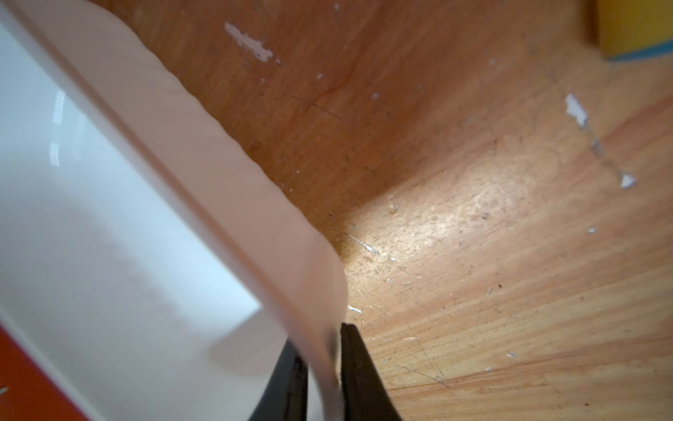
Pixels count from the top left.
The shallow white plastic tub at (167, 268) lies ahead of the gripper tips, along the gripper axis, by 3.0 in.
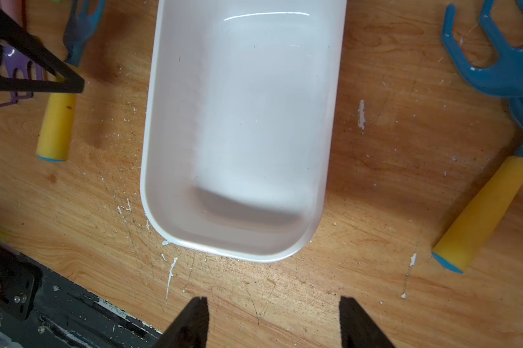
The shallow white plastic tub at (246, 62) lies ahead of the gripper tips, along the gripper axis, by 8.5 in.
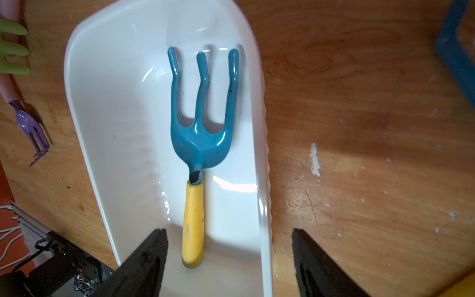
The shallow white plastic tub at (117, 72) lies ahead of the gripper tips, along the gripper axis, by 4.4 in.
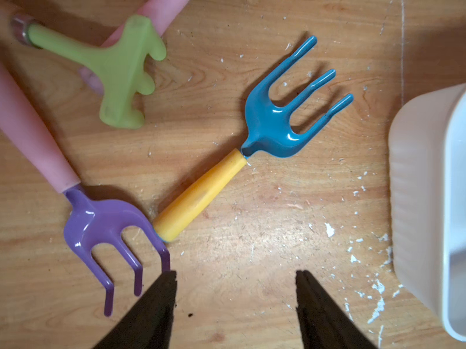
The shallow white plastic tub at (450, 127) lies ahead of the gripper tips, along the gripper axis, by 3.4 in.
